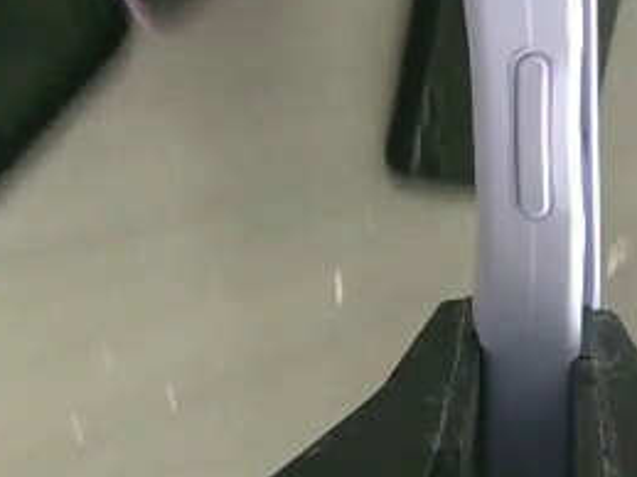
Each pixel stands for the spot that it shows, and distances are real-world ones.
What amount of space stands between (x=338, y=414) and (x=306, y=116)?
0.12 m

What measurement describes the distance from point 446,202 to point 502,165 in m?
0.34

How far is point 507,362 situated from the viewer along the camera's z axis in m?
0.12

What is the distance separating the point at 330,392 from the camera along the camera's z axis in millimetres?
422

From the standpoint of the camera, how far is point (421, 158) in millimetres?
432

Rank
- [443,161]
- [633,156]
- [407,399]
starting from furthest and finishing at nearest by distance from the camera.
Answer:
[633,156]
[443,161]
[407,399]

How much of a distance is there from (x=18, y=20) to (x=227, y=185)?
9.3 centimetres

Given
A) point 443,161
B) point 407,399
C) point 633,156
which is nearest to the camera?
point 407,399

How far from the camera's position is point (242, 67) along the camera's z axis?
0.35 metres

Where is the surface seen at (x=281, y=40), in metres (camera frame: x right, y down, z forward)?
(-0.011, -0.067, 0.364)

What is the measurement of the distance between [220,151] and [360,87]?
6.9 centimetres

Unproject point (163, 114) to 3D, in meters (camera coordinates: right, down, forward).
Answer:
(-0.045, -0.038, 0.337)

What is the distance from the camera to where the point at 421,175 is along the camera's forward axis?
43.3 centimetres

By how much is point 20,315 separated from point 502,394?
0.22m

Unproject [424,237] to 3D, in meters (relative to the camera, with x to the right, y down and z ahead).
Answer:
(0.046, -0.001, 0.447)

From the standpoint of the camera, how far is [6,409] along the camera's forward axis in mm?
319

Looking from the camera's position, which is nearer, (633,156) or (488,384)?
(488,384)

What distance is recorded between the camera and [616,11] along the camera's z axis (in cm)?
51.9

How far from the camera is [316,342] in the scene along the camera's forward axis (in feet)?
1.34

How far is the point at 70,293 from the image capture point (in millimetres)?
326

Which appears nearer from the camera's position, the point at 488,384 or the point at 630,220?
the point at 488,384

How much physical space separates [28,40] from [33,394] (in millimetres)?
100
